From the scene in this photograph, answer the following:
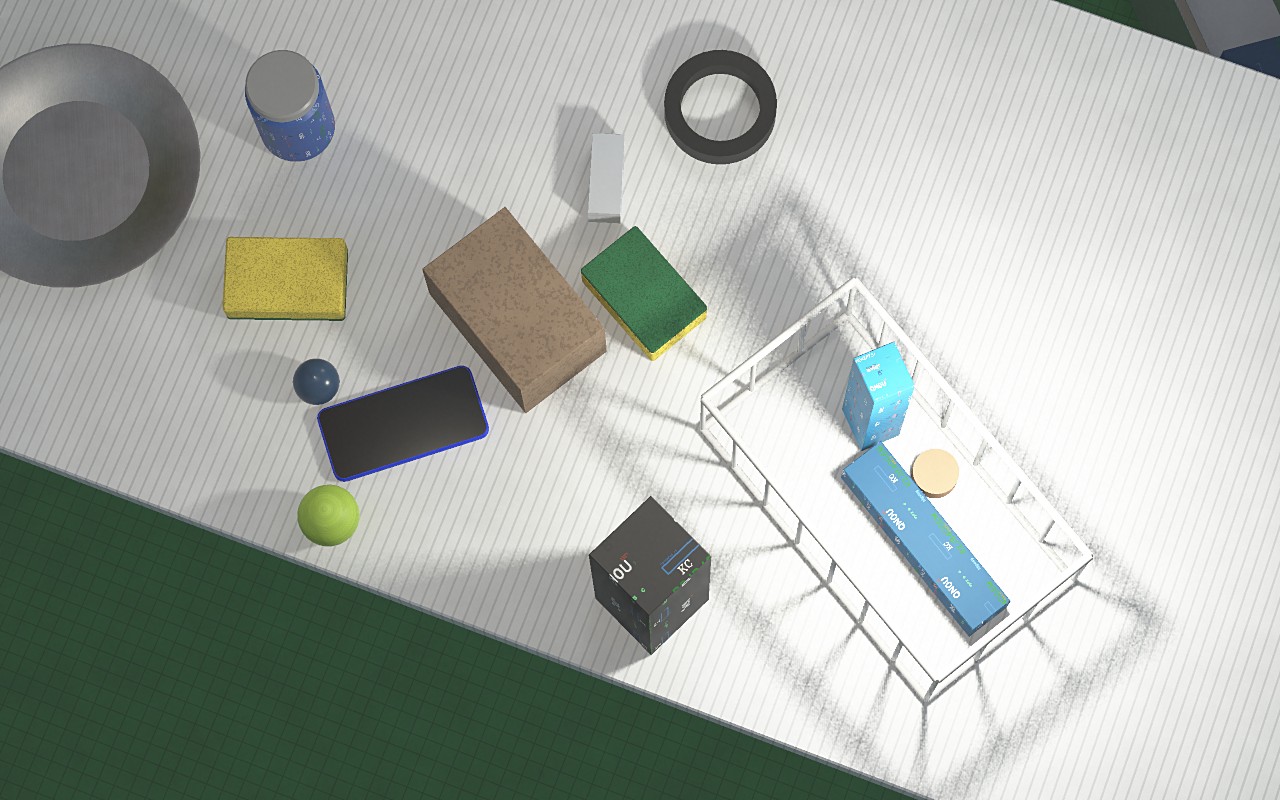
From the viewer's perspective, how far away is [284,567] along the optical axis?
335.3 centimetres

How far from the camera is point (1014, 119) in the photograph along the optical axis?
279.1cm

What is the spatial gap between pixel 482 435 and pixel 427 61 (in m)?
0.38

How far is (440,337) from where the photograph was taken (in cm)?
274.6

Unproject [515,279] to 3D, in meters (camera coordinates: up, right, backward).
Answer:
(0.110, -0.114, -2.670)

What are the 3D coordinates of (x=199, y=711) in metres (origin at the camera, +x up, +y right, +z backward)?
(-0.353, -0.499, -3.315)

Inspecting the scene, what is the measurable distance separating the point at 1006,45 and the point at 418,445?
683mm

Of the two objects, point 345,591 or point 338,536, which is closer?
point 338,536

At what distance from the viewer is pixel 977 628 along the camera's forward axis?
104.41 inches

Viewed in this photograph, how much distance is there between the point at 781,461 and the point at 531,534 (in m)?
0.24

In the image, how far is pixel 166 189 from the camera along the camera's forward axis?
9.097ft

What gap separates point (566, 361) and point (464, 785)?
79.2cm

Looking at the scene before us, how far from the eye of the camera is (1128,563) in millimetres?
2686

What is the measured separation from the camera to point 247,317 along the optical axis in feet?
9.00

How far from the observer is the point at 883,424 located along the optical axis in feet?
8.65

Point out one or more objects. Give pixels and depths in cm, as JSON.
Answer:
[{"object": "sponge", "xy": [285, 278], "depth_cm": 272.9}, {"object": "ball", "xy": [328, 515], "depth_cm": 264.9}]
